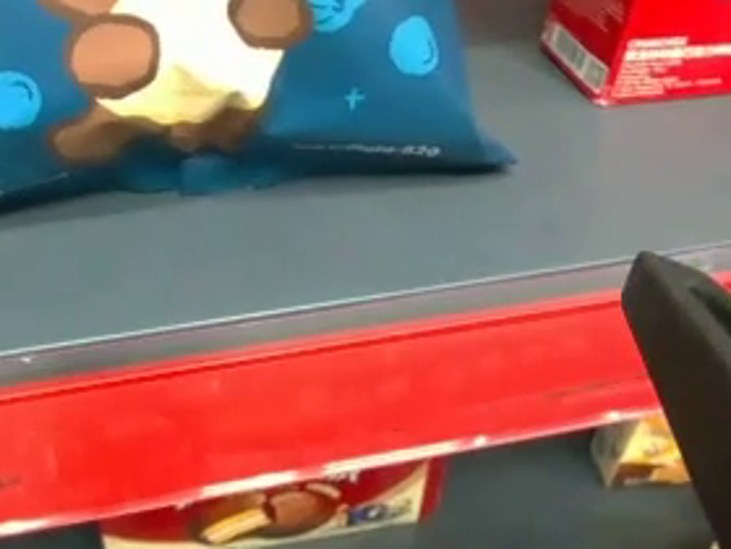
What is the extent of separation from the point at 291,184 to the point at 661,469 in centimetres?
57.0

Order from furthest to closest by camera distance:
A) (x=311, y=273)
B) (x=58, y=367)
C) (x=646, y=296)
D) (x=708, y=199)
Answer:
1. (x=708, y=199)
2. (x=311, y=273)
3. (x=58, y=367)
4. (x=646, y=296)

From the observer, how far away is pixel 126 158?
0.834 ft

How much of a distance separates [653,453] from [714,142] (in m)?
0.461

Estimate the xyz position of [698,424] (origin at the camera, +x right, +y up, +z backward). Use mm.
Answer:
(40, -19, -111)

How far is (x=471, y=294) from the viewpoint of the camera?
9.90 inches

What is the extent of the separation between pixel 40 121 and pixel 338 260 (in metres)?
0.095

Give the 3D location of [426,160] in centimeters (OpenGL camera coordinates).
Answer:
(1.9, 3.6, -28.2)

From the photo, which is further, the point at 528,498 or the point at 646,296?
the point at 528,498

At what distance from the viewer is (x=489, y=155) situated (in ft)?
0.935

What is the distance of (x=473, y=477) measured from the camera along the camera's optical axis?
73.1 centimetres

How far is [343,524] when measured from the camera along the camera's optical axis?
0.674 m

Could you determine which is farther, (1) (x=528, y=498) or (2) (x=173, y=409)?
(1) (x=528, y=498)

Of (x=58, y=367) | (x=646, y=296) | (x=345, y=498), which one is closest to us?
(x=646, y=296)

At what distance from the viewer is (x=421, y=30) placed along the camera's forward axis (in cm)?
25.6

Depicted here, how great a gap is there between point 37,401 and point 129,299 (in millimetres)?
38

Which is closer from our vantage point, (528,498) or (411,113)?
(411,113)

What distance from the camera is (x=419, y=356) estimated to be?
0.813ft

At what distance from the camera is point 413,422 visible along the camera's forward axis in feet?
0.830

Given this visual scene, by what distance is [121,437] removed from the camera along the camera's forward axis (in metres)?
0.224

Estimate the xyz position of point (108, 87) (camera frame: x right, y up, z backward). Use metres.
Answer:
(-0.072, 0.052, -0.232)

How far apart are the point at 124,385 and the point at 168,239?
0.177ft

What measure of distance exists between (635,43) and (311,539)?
18.63 inches
